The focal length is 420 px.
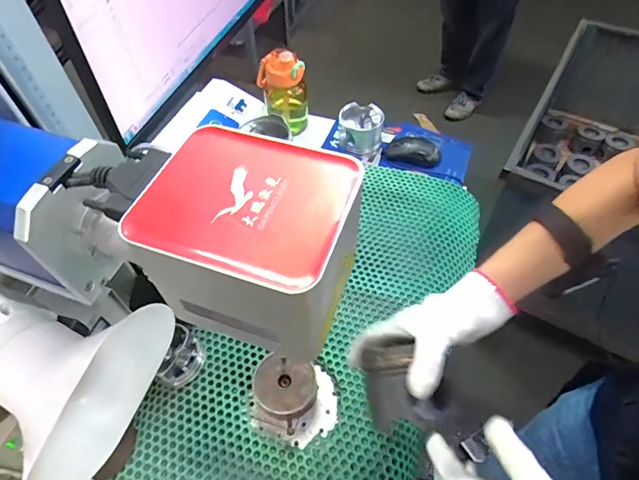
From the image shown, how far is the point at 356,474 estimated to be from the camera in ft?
1.662

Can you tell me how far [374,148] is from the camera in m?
0.883

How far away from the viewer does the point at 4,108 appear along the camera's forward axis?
0.382 metres

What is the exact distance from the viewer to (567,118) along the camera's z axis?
154.8cm

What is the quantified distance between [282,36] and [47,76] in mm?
2264

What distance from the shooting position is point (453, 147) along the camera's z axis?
902 mm

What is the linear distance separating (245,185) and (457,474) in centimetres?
28.9

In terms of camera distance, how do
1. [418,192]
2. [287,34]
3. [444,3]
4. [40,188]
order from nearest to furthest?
[40,188]
[418,192]
[444,3]
[287,34]

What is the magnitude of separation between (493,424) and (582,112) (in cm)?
158.5

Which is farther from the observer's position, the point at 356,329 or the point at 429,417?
the point at 356,329

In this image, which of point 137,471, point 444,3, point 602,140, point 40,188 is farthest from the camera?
point 444,3

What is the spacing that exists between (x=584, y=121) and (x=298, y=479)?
1.637m

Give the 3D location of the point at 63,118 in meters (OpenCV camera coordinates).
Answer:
(-0.267, -0.126, 0.434)

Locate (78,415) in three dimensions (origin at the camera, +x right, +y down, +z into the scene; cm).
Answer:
(-22.2, 16.2, 38.4)

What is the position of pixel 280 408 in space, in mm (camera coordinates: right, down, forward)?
(-49, 212, 524)

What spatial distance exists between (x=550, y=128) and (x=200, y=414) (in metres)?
1.561

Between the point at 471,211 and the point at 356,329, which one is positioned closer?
the point at 356,329

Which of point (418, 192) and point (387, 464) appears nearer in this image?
point (387, 464)

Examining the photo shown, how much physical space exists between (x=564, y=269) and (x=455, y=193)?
1.312 feet

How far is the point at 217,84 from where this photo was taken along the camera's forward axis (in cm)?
92.6

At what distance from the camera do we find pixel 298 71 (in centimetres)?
80.6

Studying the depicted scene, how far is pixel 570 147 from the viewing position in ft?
4.932

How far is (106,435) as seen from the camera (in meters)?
0.401
